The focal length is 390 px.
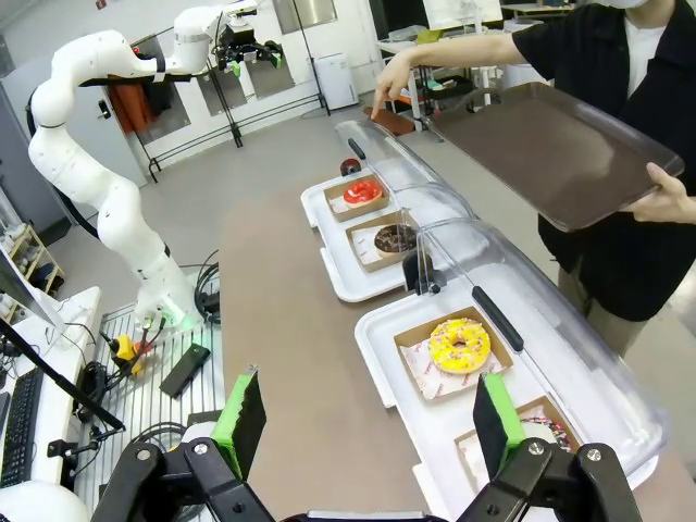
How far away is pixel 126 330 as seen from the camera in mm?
1013

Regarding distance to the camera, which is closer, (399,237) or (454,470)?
(454,470)

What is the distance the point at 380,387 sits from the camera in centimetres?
56.1

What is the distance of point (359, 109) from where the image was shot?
391.7 centimetres

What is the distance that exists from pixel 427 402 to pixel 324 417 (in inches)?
6.21

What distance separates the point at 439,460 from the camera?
473 millimetres

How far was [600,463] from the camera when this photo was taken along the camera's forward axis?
78 millimetres

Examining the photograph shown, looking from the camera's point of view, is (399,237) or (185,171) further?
(185,171)

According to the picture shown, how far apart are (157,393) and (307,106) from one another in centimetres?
392.9

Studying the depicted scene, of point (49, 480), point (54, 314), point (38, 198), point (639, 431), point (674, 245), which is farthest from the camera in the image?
point (38, 198)

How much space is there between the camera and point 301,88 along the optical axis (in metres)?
4.02

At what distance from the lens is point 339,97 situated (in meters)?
4.02

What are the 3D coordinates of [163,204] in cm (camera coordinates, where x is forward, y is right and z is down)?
(334.7, -171.3, -60.7)

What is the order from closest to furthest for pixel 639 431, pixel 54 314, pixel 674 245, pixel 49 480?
pixel 639 431 < pixel 674 245 < pixel 49 480 < pixel 54 314

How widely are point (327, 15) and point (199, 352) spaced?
393.1 centimetres

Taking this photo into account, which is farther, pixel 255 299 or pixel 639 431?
pixel 255 299

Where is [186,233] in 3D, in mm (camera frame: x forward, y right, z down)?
(2820, -1233, -284)

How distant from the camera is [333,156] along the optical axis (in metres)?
3.18

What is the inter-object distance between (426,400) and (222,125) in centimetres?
422.6

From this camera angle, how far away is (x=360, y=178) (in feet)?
3.34

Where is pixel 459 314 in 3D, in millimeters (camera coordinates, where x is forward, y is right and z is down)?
(616, 177, 71)

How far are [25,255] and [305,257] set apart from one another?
305.6cm

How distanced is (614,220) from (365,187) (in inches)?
23.29
